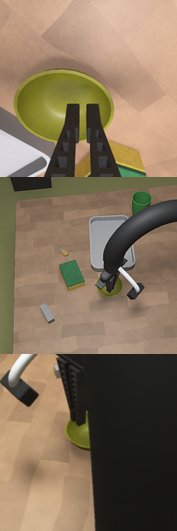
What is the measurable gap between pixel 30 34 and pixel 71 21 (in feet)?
0.122

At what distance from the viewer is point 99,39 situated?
13.3 cm

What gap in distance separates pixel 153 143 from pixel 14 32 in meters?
0.224

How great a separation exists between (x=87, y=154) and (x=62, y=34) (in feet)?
0.607

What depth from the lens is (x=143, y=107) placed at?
0.181 metres

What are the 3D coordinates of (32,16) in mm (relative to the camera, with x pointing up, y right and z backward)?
(58, -46, -122)

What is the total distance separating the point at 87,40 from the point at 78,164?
0.208 meters

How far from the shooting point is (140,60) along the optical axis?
0.146 meters

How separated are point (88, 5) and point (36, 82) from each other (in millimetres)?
81

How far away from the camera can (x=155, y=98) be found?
0.173 metres

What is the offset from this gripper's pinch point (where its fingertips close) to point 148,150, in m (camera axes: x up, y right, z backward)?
(-0.076, 0.095, -0.107)

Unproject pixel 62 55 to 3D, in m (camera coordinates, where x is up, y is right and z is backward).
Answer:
(0.031, -0.024, -0.141)

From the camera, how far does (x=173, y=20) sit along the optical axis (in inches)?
4.94

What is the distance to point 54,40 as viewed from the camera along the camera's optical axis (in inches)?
5.25

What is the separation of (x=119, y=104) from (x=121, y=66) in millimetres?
50

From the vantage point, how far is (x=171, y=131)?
0.207 m

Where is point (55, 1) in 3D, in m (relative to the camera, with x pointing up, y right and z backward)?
(0.067, -0.026, -0.116)

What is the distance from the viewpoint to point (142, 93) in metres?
0.169

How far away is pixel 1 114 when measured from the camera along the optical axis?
17.3 cm
